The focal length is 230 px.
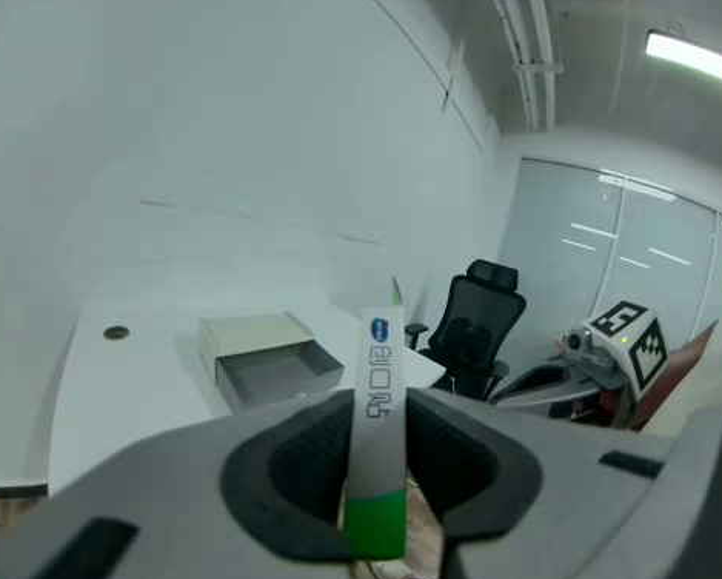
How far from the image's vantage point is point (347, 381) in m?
0.480

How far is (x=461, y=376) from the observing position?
46.26 inches

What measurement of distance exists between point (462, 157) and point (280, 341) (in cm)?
162.4

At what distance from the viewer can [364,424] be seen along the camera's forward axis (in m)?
0.097

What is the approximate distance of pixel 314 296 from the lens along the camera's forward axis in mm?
922

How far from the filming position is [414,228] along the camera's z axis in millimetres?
1256

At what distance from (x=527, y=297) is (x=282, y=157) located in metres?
2.154

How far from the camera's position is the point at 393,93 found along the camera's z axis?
80.1 centimetres

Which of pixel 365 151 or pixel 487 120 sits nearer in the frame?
pixel 365 151

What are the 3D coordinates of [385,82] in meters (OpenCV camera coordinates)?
(0.089, -0.856, 0.753)

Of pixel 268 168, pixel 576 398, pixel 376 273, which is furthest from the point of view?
pixel 376 273

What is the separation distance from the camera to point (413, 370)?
0.609 meters

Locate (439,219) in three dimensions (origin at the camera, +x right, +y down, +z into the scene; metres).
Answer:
(0.512, -0.460, 1.423)

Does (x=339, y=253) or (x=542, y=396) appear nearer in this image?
(x=542, y=396)

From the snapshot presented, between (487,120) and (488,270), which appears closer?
(488,270)

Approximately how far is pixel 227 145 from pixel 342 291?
70.4cm

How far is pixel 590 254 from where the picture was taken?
4.695 feet

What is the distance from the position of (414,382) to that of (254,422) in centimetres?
54.3

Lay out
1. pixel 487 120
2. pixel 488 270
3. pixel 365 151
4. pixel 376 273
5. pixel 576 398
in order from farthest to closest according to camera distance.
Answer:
pixel 487 120, pixel 488 270, pixel 376 273, pixel 365 151, pixel 576 398

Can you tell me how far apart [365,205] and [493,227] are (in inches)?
64.34

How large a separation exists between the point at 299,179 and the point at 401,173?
543mm

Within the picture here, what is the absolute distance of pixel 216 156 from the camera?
500 mm

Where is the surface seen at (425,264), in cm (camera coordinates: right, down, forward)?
(42.5, -16.7, 148.0)
